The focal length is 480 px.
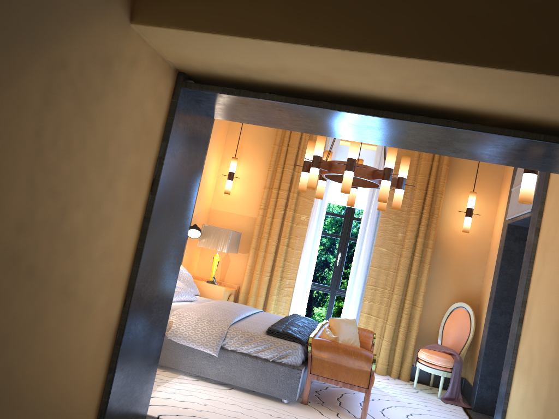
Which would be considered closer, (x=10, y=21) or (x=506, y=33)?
(x=10, y=21)

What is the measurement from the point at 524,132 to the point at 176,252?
2.12m

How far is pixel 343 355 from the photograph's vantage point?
14.0 feet

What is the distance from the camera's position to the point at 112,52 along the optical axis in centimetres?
214

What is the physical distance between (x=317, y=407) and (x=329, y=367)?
0.37m

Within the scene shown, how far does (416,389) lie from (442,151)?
3914mm

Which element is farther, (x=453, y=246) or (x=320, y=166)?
(x=453, y=246)

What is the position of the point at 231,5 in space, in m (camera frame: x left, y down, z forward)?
(0.21, -0.95, 2.14)

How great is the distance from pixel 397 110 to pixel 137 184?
1.45m

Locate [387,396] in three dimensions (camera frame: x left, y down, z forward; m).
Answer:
(-1.17, 1.92, 5.23)

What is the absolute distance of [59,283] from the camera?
82.5 inches

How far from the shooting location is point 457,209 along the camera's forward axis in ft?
21.2

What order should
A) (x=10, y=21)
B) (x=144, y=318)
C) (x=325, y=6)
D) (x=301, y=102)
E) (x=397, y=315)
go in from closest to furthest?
(x=10, y=21)
(x=325, y=6)
(x=301, y=102)
(x=144, y=318)
(x=397, y=315)

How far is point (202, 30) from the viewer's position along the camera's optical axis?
2.15m

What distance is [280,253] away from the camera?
262 inches

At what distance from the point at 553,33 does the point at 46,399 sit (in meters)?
2.61

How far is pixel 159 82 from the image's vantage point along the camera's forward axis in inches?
102

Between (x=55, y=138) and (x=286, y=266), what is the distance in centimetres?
499

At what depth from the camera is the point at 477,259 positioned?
635 centimetres

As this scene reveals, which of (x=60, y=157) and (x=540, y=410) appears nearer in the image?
(x=60, y=157)

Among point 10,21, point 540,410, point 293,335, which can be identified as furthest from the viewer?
point 293,335

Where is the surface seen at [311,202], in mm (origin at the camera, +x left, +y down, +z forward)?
(-442, -235, 6700)

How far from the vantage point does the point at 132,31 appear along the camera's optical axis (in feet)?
7.40
